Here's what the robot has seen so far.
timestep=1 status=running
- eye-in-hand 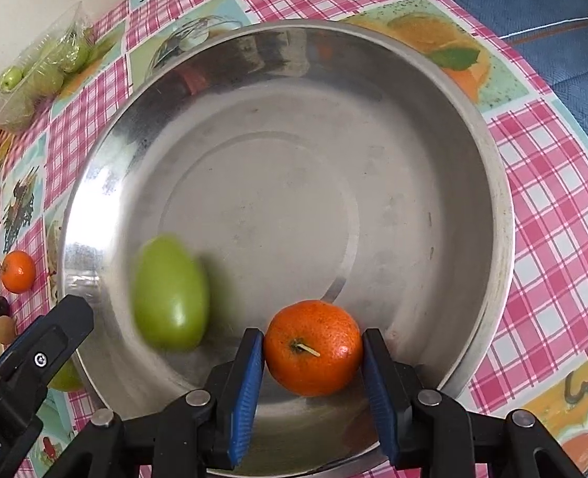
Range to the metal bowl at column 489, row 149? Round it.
About 0.10 meters
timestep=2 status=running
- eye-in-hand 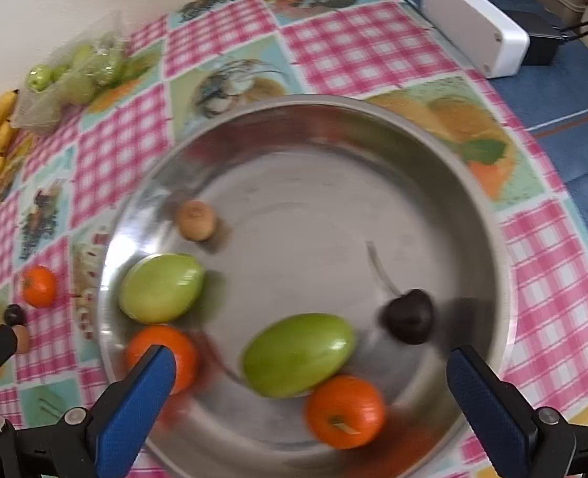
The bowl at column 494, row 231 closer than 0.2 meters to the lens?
Yes
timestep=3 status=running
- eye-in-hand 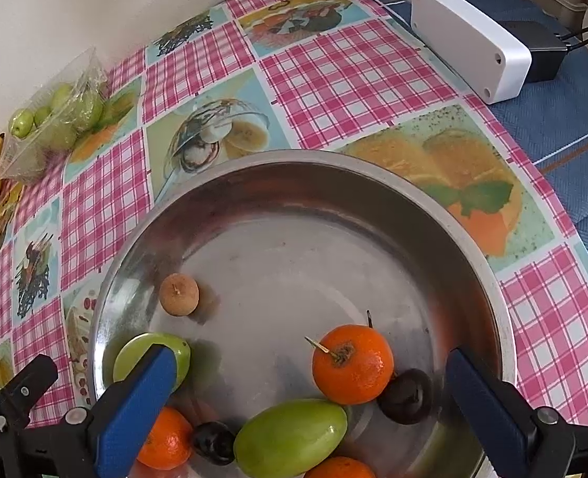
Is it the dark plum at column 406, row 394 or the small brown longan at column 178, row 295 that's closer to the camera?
The dark plum
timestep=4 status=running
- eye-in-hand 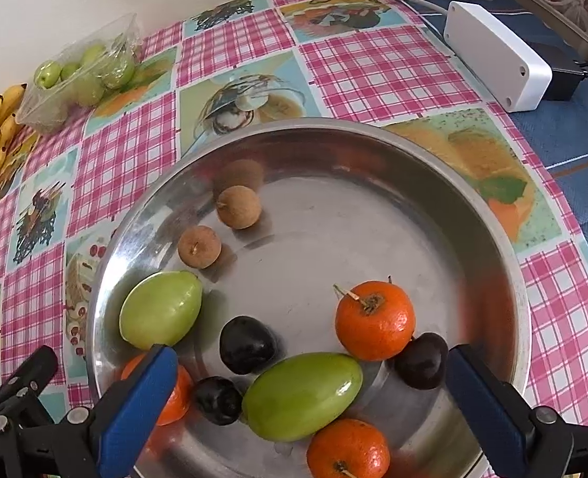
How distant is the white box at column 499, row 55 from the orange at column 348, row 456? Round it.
About 0.28 meters
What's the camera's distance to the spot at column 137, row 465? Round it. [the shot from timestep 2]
About 0.16 meters
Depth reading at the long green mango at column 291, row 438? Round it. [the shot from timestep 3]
About 0.12 meters
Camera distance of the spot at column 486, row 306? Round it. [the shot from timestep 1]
About 0.09 meters
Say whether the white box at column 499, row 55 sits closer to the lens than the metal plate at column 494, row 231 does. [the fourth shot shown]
No
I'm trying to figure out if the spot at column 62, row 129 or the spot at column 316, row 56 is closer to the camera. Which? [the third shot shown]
The spot at column 316, row 56
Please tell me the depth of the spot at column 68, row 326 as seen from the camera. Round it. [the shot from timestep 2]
About 0.21 meters
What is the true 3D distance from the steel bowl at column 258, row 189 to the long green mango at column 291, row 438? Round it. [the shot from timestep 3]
About 0.13 meters
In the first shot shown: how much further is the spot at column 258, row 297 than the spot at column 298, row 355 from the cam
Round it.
About 0.05 meters
